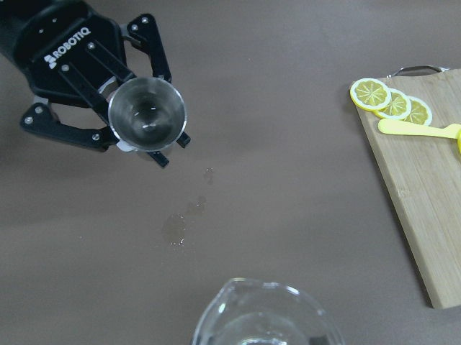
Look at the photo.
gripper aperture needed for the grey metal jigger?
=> approx. 0.048m
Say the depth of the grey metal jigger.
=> approx. 0.236m
